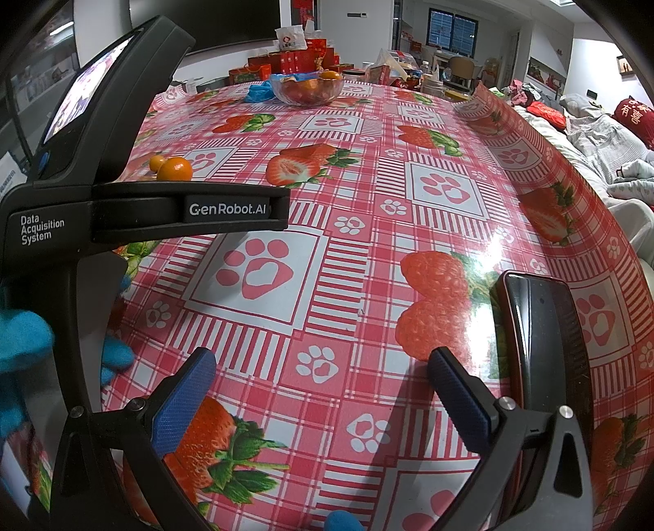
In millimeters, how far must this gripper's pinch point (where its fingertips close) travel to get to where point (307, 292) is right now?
31

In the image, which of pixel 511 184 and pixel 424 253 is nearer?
pixel 424 253

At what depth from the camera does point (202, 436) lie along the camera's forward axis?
0.089 meters

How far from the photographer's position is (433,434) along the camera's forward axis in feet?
0.293

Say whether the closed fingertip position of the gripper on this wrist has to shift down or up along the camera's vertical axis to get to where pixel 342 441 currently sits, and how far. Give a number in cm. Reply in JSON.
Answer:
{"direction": "down", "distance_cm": 3.3}

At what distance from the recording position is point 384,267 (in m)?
0.144

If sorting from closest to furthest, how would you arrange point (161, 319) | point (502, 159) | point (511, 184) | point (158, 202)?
point (158, 202) < point (161, 319) < point (511, 184) < point (502, 159)

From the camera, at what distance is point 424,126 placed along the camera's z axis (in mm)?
290

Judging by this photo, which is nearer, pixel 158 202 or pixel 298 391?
pixel 158 202

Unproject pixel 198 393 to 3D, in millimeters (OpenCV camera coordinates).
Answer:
(-50, 46, 87)

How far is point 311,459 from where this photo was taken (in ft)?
0.283

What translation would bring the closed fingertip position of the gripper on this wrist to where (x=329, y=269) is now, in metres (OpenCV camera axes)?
(0.004, -0.042, 0.014)

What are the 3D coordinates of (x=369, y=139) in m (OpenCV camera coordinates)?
(0.055, -0.157, 0.249)

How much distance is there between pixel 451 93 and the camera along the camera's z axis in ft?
1.939

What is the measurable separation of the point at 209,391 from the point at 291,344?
4.7cm

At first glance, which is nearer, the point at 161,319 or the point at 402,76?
the point at 161,319

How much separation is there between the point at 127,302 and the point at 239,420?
109mm

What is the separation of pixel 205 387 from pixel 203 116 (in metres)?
0.455

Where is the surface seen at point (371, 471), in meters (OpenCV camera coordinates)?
(0.022, 0.081, 0.082)

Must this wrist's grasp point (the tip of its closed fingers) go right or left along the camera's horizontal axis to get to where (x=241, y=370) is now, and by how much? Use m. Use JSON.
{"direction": "left", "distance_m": 0.039}

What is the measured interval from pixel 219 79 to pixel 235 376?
2.383m

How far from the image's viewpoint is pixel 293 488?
0.255 feet

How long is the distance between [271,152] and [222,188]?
177 millimetres

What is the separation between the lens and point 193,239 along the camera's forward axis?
0.161 m

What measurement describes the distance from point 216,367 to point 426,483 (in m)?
0.113

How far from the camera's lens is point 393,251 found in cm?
15.1

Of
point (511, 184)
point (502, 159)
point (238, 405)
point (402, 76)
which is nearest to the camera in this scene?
point (238, 405)
